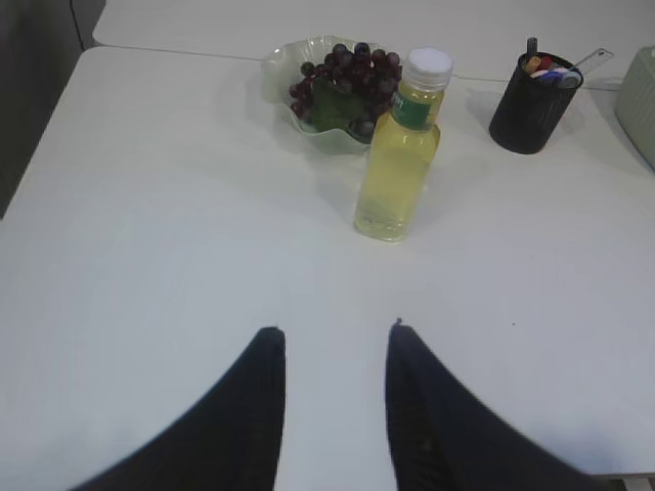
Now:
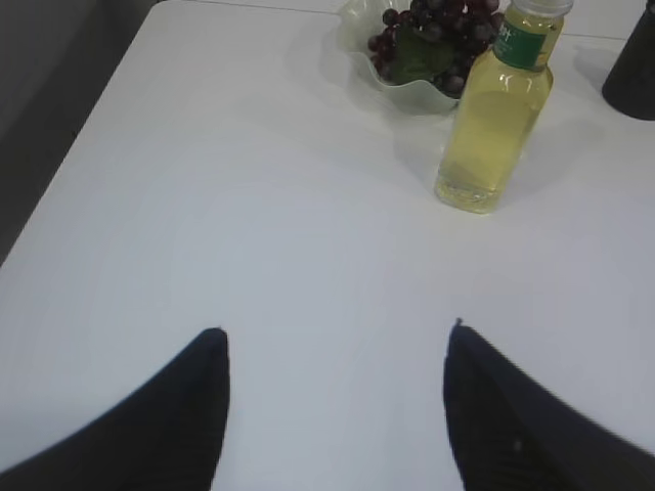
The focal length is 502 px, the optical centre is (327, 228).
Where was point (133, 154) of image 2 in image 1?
[73, 202]
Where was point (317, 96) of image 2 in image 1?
[246, 140]
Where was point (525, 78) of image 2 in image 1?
[417, 136]
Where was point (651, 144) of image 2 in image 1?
[528, 175]
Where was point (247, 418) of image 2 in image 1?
hidden
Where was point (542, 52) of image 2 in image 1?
[430, 114]
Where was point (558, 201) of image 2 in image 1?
[455, 228]
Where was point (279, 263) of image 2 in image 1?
[220, 297]
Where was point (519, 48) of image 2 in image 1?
[411, 114]
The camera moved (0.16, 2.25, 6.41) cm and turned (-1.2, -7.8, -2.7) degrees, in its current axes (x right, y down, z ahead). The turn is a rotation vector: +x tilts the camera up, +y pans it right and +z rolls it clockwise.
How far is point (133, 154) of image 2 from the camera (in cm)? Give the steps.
Same point in image 1: (73, 202)
Lens distortion: small
With the camera's turn undone = (73, 202) rotated by (1.2, 7.8, 2.7) degrees = (155, 183)
Disparity in y = 183 - 154 = 29 px
Pixels from centre = 183 - 228 = -45 px
Depth = (focal length × move down - pixels from centre × move ahead) / disparity = (502 × 2.25 - (-45) × 6.41) / 29 = (1129.5 - (-288.45)) / 29 = 1417.95 / 29 = 48.9 cm
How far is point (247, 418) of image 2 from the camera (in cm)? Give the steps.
Same point in image 1: hidden, so can't triangulate
Depth ≈ 34.7 cm
